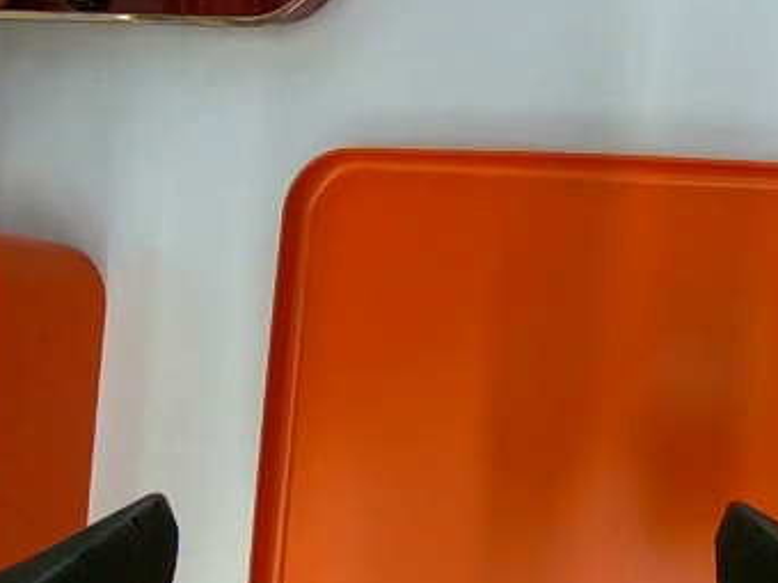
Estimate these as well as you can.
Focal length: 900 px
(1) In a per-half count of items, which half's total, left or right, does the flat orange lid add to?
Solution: Right.
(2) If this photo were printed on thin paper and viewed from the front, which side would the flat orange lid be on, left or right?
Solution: Right.
